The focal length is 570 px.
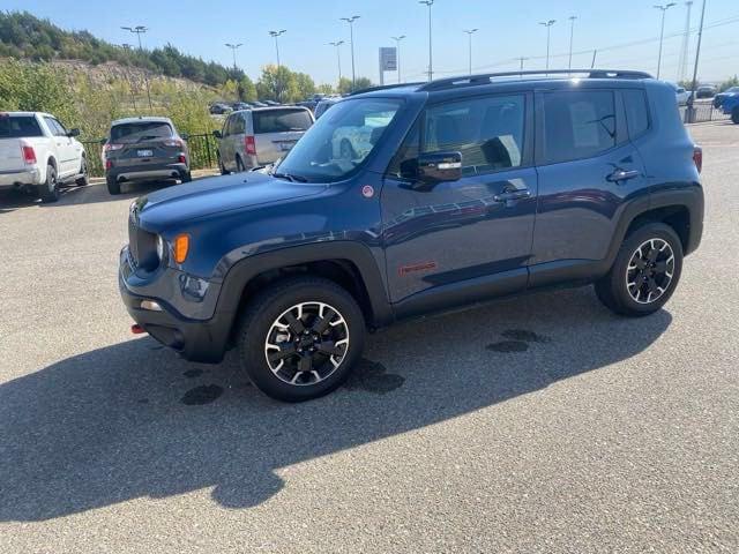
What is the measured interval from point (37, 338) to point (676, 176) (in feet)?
17.1

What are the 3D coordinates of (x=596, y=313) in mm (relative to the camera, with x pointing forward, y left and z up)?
(4691, -1884, -302)

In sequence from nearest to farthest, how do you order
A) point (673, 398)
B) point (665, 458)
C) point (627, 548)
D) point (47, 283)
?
point (627, 548) → point (665, 458) → point (673, 398) → point (47, 283)

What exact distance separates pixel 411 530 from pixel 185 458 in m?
1.27

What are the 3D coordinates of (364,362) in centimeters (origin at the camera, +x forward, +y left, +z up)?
(394, 4, -60)

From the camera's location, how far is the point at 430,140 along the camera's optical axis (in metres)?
3.61

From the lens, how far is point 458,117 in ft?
12.2

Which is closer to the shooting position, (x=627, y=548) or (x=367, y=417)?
(x=627, y=548)

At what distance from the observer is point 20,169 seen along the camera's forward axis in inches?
420

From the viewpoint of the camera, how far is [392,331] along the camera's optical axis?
4473mm

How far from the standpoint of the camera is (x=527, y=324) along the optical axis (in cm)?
450

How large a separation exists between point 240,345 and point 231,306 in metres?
0.25

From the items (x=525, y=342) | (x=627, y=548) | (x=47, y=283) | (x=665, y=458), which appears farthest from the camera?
(x=47, y=283)

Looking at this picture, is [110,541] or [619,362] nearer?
[110,541]

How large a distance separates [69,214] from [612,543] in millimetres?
10586

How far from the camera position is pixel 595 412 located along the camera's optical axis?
3203 mm

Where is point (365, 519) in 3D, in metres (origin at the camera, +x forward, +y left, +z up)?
(2.44, 0.02, -1.05)

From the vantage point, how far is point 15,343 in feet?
14.7

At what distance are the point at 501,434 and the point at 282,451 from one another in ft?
3.83

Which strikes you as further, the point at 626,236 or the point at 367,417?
the point at 626,236

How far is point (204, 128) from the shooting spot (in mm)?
20953

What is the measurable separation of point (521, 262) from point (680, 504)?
1.89m

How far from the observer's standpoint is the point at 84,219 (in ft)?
31.8
